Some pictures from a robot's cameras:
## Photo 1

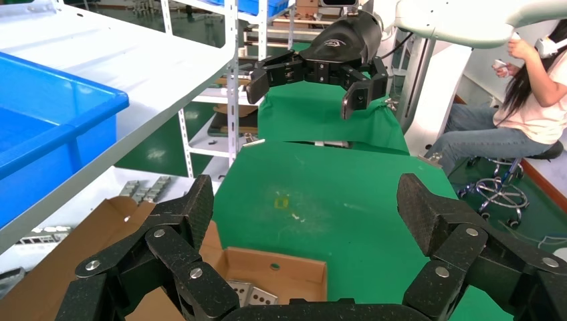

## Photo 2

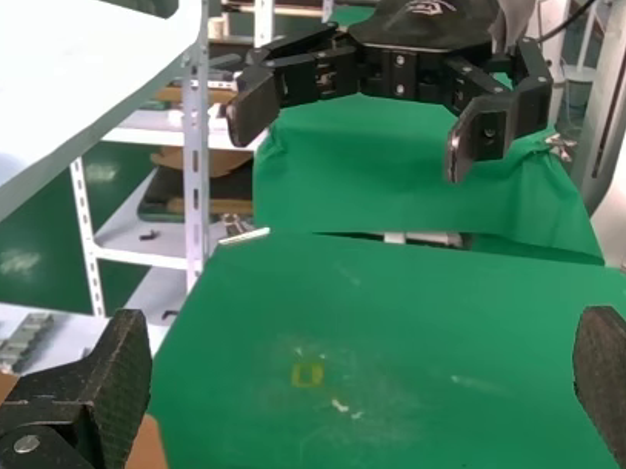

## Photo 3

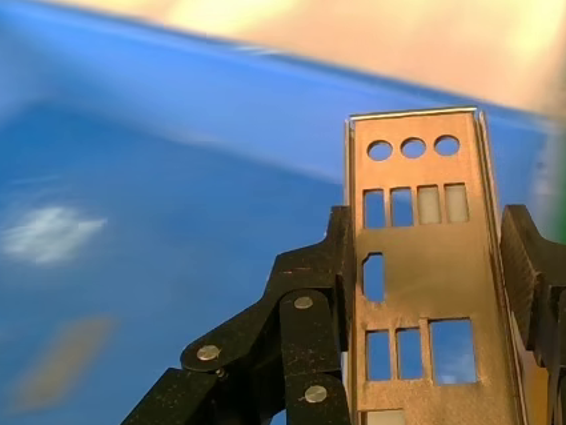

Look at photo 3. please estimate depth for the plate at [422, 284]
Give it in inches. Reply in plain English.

Its depth is about 6.0 inches.

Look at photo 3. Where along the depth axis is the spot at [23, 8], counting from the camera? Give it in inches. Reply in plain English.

The spot at [23, 8] sits about 14.0 inches away.

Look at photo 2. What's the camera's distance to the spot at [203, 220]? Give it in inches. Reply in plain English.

About 33.7 inches from the camera.

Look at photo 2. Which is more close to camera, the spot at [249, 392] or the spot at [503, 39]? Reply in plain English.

That's the spot at [503, 39].

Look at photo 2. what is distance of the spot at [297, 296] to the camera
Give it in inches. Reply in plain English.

It's 31.5 inches away.

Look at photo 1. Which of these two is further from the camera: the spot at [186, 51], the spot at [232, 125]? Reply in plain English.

It's the spot at [232, 125].

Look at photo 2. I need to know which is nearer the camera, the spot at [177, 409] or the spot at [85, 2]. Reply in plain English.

It's the spot at [177, 409].

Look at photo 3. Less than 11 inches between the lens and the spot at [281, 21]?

no

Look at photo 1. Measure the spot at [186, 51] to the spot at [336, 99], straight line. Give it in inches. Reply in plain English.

It comes to 34.3 inches.

